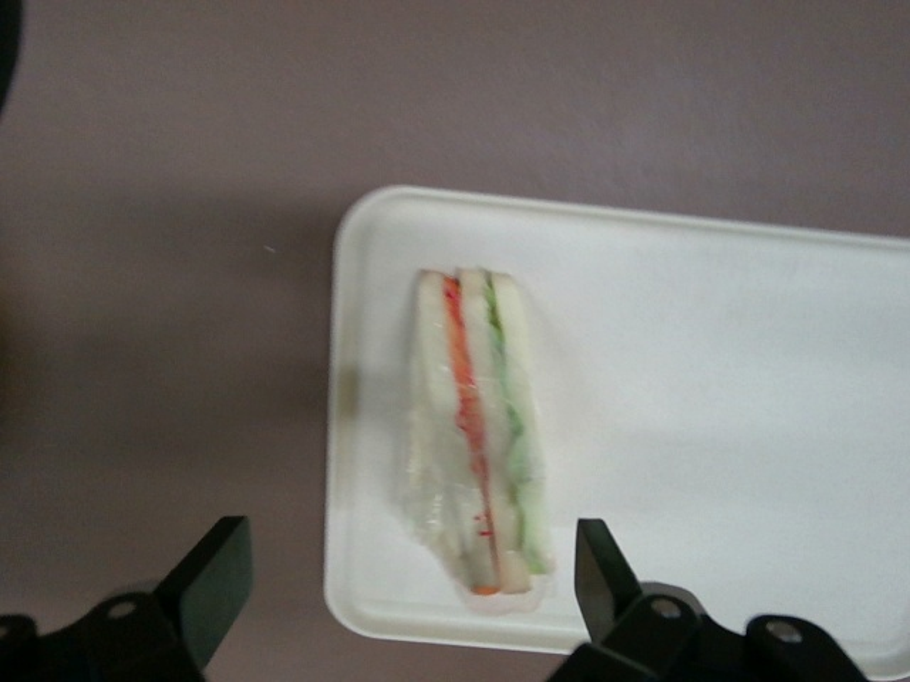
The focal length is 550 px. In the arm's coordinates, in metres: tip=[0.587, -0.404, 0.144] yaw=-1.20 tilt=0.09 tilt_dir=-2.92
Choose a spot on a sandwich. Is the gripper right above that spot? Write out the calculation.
Sandwich: at (477, 426)
Spot straight below the gripper: (432, 421)
Error right in the image ≈ 0.019 m
Error up in the image ≈ 0.000 m
Image right, in the arm's axes = (cos(yaw), sin(yaw)) = (cos(-1.20), sin(-1.20)) = (0.362, -0.932)
Image up, in the arm's axes = (-sin(yaw), cos(yaw)) = (0.932, 0.362)
Move = error right × image right + error up × image up = 0.019 × (0.362, -0.932) + 0.000 × (0.932, 0.362) = (0.007, -0.018) m
Goal = tip + move = (0.587, -0.404) + (0.007, -0.018) = (0.594, -0.422) m
Length of the move = √(0.007² + (-0.018)²) = 0.019 m
Lined up (within 0.02 m)? 0.019 < 0.02, so yes
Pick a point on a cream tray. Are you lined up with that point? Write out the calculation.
Cream tray: at (711, 412)
Spot straight below the gripper: (432, 421)
Error right in the image ≈ 0.151 m
Error up in the image ≈ -0.021 m
Image right, in the arm's axes = (cos(yaw), sin(yaw)) = (cos(-1.20), sin(-1.20)) = (0.362, -0.932)
Image up, in the arm's axes = (-sin(yaw), cos(yaw)) = (0.932, 0.362)
Move = error right × image right + error up × image up = 0.151 × (0.362, -0.932) + (-0.021) × (0.932, 0.362) = (0.035, -0.148) m
Goal = tip + move = (0.587, -0.404) + (0.035, -0.148) = (0.622, -0.552) m
Length of the move = √(0.035² + (-0.148)²) = 0.152 m
Lined up (within 0.02 m)? 0.152 ≥ 0.02, so no
